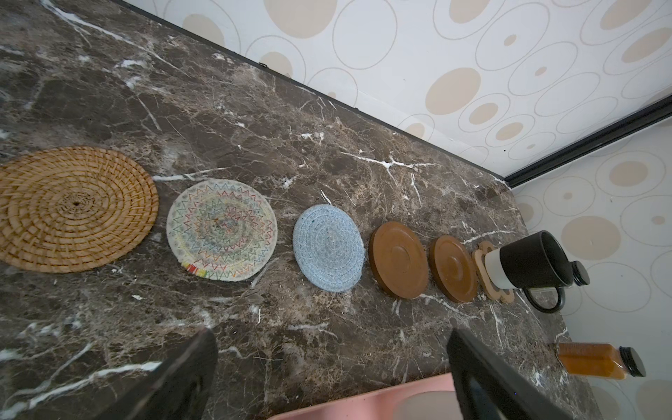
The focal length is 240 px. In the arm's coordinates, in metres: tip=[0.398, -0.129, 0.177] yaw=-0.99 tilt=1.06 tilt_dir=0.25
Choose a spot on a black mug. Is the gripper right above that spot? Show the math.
Black mug: pixel (530, 263)
Going straight down, the gripper lands at: (242, 349)
Error right in the image ~ 0.427 m
Error up in the image ~ 0.112 m
Image right, in the arm's axes = (cos(yaw), sin(yaw)) = (cos(-0.99), sin(-0.99)) = (0.549, -0.836)
Image up, in the arm's axes = (-sin(yaw), cos(yaw)) = (0.836, 0.549)
Move = error right * image right + error up * image up = 0.427 * (0.549, -0.836) + 0.112 * (0.836, 0.549) = (0.328, -0.295) m
New position = tip + move = (0.398, -0.129) + (0.328, -0.295) = (0.726, -0.424) m
Distance to move = sqrt(0.328**2 + (-0.295)**2) = 0.441 m
Lined up (within 0.02 m)? 0.441 >= 0.02, so no
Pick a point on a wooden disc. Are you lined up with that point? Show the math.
Wooden disc: pixel (397, 257)
Going straight down, the gripper lands at: (242, 349)
Error right in the image ~ 0.204 m
Error up in the image ~ 0.112 m
Image right, in the arm's axes = (cos(yaw), sin(yaw)) = (cos(-0.99), sin(-0.99)) = (0.549, -0.836)
Image up, in the arm's axes = (-sin(yaw), cos(yaw)) = (0.836, 0.549)
Move = error right * image right + error up * image up = 0.204 * (0.549, -0.836) + 0.112 * (0.836, 0.549) = (0.206, -0.109) m
New position = tip + move = (0.398, -0.129) + (0.206, -0.109) = (0.604, -0.238) m
Distance to move = sqrt(0.206**2 + (-0.109)**2) = 0.233 m
Lined up (within 0.02 m)? 0.233 >= 0.02, so no
